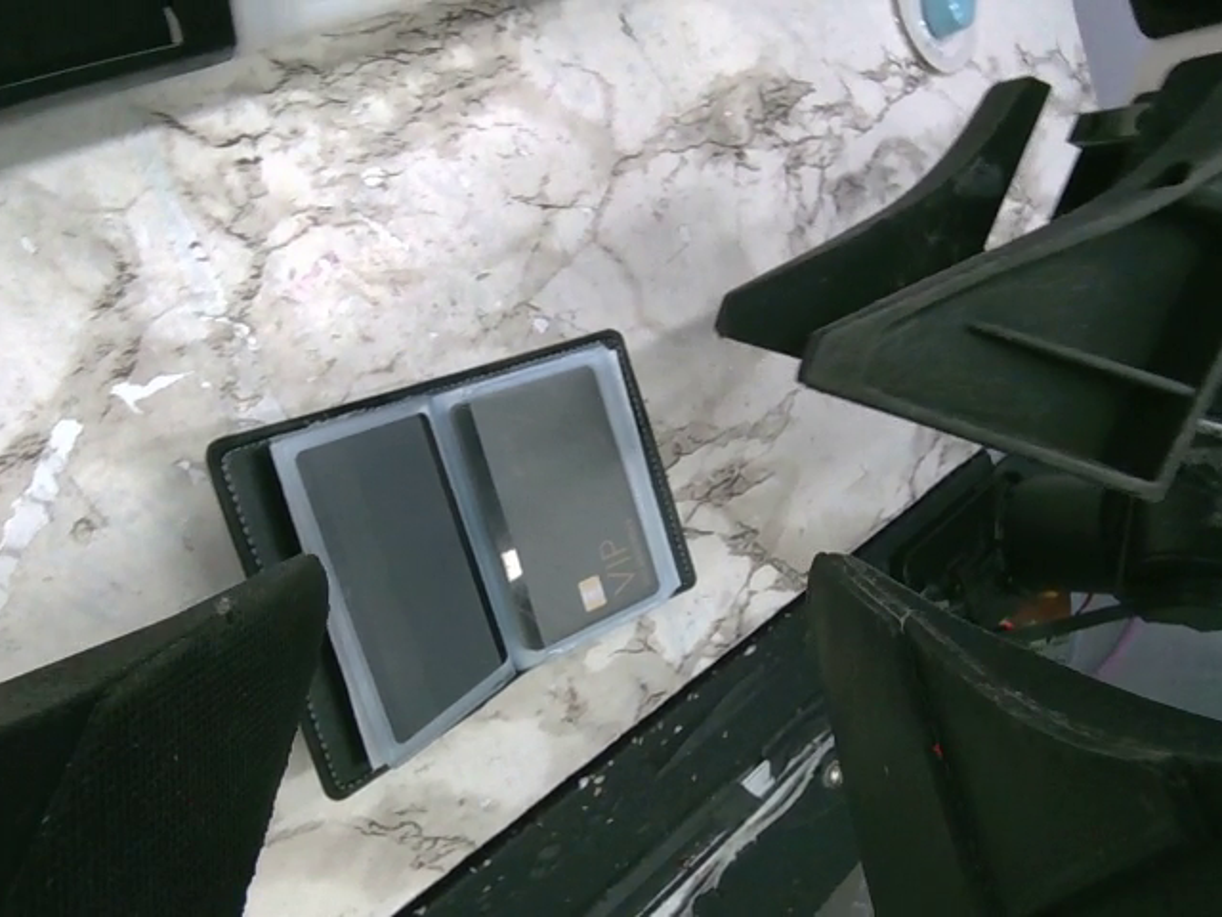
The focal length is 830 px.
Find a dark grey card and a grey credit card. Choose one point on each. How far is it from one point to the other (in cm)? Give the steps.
Dark grey card: pixel (371, 476), depth ≈ 23.6 cm
Grey credit card: pixel (535, 428), depth ≈ 28.0 cm
Gap in the image plane ≈ 4.6 cm
Depth gap = 28.0 - 23.6 = 4.4 cm
Distance = √(gap in the image plane² + depth gap²) = √(4.6² + 4.4²) = 6.4 cm
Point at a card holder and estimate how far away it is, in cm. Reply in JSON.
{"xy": [243, 457], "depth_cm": 21.3}
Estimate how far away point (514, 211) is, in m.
0.30
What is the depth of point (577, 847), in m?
0.30
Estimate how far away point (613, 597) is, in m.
0.29
